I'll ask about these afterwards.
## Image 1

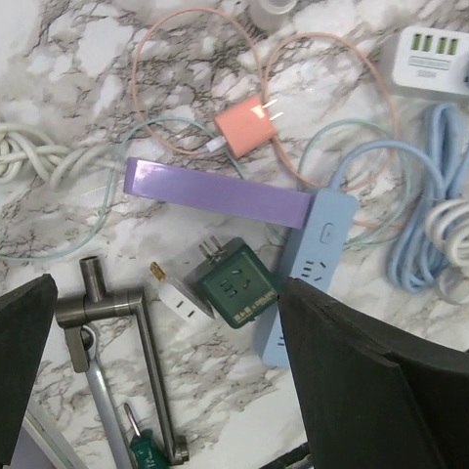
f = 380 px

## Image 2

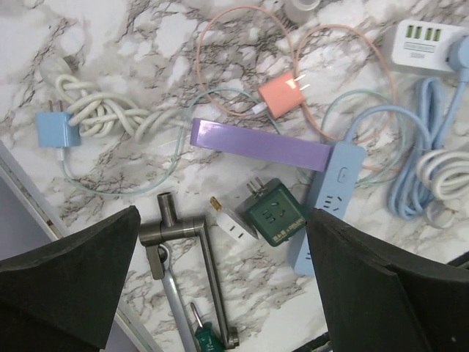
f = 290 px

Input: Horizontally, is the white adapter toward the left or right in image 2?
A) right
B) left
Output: A
